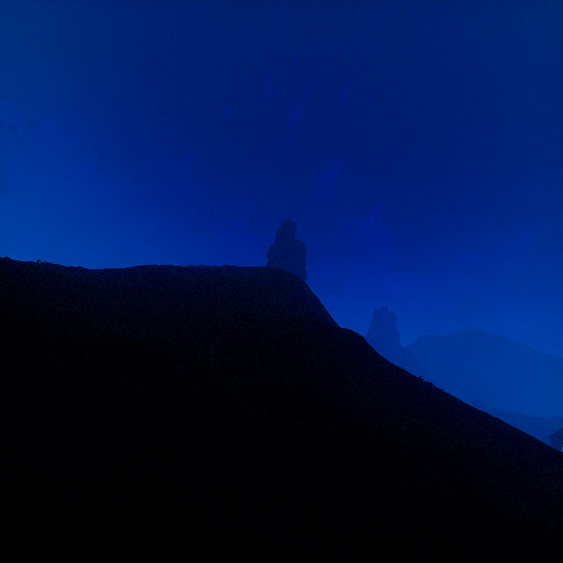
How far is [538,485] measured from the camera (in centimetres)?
1747

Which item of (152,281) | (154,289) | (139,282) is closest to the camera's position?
(154,289)

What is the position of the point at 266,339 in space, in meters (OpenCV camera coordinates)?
(-1.16, 4.62, 22.58)

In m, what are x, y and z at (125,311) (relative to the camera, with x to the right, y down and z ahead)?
(-13.57, 2.64, 24.47)

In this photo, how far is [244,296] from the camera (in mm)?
36250

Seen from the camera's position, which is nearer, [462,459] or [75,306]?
[462,459]

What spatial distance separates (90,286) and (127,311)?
17.1 feet

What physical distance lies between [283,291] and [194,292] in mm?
14015

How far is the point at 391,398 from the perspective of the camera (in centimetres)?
2439

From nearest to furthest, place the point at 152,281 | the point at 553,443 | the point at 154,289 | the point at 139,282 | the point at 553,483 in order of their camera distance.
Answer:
the point at 553,483 → the point at 154,289 → the point at 139,282 → the point at 152,281 → the point at 553,443

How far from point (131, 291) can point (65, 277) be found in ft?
18.1

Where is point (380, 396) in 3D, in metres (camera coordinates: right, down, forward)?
(8.62, 10.00, 24.52)

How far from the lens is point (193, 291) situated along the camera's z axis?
32531 millimetres

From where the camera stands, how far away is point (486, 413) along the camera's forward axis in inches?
1081

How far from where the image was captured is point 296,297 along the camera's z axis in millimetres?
41219

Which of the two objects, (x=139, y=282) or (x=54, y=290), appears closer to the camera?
(x=54, y=290)

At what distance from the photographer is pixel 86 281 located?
88.7ft

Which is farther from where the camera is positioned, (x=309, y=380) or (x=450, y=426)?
(x=450, y=426)

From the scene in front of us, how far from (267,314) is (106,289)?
51.7ft

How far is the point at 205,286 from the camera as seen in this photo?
35125 mm

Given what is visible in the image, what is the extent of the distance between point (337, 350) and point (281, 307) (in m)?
13.2

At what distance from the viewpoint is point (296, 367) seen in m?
20.5

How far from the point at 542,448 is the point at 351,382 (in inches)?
633
